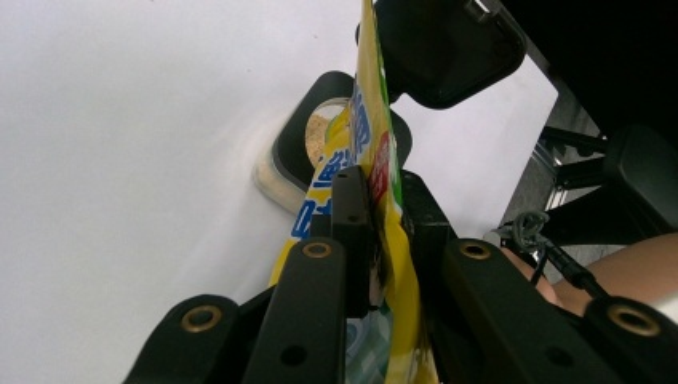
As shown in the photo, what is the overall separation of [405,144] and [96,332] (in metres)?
0.222

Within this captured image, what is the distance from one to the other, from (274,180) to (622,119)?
138.2 cm

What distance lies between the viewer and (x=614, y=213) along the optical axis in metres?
0.395

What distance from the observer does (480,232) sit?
13.51 inches

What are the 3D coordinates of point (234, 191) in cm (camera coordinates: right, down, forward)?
(-7.7, -0.1, 25.4)

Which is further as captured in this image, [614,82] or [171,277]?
[614,82]

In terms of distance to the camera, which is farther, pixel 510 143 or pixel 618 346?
pixel 510 143

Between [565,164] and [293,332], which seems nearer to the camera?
[293,332]

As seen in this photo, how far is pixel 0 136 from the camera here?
203mm

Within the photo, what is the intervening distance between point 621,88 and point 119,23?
1.352m

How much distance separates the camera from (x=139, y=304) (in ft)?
0.724

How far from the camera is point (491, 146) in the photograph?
36.3cm

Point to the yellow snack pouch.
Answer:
[376,151]

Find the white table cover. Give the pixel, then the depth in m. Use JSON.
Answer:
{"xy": [120, 160], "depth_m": 0.227}

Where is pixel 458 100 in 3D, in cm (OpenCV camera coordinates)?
(6.8, -5.3, 19.9)

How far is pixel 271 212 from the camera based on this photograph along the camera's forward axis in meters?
0.263

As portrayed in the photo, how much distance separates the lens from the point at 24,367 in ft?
0.638

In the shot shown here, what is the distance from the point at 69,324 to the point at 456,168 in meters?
0.324

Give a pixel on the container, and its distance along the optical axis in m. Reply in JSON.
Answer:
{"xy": [296, 160], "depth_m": 0.191}

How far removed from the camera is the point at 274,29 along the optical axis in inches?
11.13
